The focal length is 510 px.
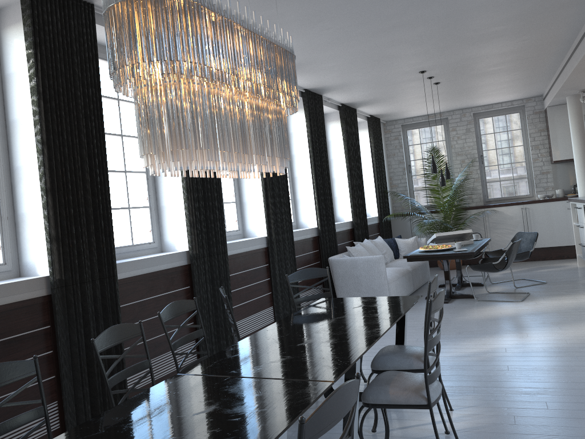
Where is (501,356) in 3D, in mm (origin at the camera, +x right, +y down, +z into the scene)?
(1852, 1395, 4478)

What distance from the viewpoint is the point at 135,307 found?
13.9ft

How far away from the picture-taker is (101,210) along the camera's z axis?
3958 mm

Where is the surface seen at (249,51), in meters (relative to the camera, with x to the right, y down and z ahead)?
(-0.20, -0.69, 2.36)

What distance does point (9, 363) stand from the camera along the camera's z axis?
88.0 inches

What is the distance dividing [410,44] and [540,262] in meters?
5.89

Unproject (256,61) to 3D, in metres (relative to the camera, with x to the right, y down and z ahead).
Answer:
(-0.17, -0.66, 2.42)

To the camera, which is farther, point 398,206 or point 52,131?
point 398,206

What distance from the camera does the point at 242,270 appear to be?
18.8ft

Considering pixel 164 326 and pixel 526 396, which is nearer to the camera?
pixel 164 326

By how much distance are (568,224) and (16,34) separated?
9.67 meters

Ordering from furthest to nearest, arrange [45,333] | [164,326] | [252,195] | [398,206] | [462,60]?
[398,206] → [462,60] → [252,195] → [45,333] → [164,326]

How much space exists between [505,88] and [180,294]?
731 cm

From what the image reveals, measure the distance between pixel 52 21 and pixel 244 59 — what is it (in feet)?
7.18

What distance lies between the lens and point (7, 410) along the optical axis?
10.5 feet

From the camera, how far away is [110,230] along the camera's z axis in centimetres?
399

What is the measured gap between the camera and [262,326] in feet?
19.7

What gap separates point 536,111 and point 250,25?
963 cm

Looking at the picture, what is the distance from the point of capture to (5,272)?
3627mm

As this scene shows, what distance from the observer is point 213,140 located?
212cm

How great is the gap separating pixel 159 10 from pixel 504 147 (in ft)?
33.4

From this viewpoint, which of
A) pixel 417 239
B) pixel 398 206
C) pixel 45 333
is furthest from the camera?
pixel 398 206

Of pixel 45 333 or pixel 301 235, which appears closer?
pixel 45 333
